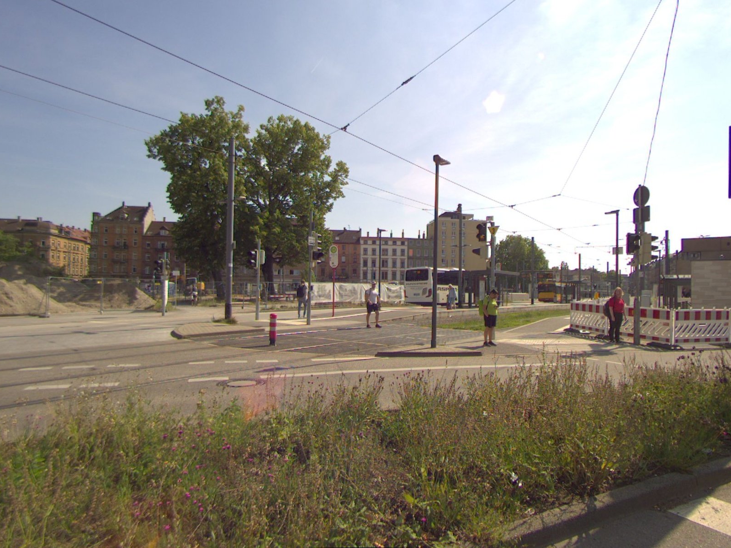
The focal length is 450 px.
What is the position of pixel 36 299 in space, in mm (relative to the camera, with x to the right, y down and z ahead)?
(-20338, 1497, 27656)

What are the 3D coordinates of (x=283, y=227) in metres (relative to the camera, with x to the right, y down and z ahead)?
(-9.05, -4.97, 49.69)

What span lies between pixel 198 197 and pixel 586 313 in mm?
36058

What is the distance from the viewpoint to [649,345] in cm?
1238

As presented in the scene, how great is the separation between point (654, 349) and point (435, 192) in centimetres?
682

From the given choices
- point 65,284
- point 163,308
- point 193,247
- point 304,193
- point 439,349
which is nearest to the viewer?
point 439,349

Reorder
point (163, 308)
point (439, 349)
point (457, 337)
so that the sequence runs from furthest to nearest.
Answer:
point (163, 308) → point (457, 337) → point (439, 349)

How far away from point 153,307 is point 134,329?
15.8 meters

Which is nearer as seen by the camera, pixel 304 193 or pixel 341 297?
pixel 341 297

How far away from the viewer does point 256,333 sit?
13919mm

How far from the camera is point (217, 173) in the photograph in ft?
138

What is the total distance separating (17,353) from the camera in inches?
369

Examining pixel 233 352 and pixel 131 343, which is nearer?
pixel 233 352

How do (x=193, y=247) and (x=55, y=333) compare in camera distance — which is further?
(x=193, y=247)

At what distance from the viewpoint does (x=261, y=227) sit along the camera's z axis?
4477cm

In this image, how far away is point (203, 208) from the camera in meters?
45.1

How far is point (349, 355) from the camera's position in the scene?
32.4ft

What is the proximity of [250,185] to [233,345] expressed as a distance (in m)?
38.8

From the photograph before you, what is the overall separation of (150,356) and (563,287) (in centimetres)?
5836

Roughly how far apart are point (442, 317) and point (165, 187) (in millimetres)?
38358

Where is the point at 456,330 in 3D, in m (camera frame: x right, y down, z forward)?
(3.24, 1.94, 16.05)

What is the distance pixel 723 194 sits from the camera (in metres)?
5.14

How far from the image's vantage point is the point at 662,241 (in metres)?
41.9
